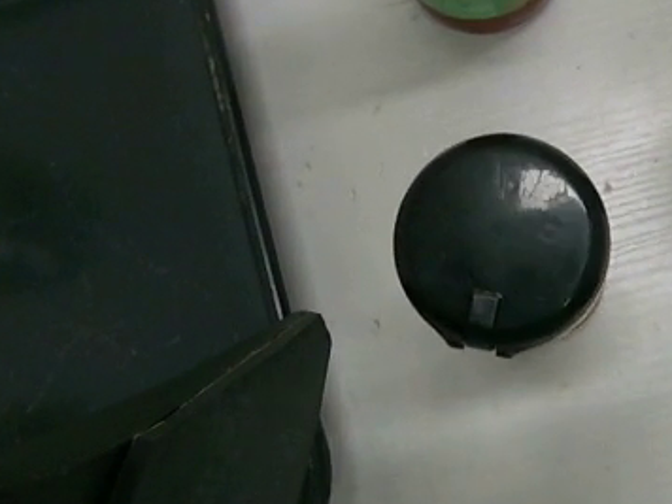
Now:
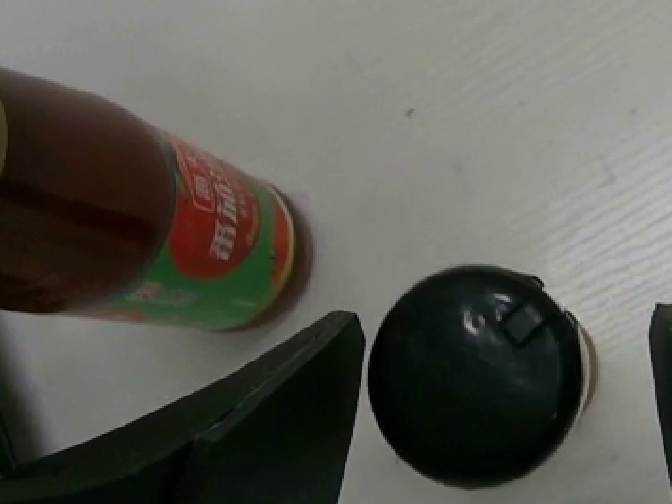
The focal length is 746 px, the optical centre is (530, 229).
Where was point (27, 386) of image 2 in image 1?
[244, 47]
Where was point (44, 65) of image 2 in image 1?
out of view
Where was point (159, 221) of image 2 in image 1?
out of view
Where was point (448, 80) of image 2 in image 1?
out of view
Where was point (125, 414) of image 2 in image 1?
[340, 93]
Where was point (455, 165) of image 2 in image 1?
out of view
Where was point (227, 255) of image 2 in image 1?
out of view
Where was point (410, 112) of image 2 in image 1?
out of view
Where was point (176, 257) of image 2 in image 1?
out of view
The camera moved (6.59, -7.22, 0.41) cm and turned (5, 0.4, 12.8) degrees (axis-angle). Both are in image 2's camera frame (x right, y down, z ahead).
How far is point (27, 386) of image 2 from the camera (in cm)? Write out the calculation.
Same point in image 1: (244, 47)
Lens distortion: too large to triangulate
Estimated depth ~ 25.9 cm
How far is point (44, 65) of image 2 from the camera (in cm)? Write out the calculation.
Same point in image 1: out of view, so can't triangulate
Estimated depth ~ 28.3 cm
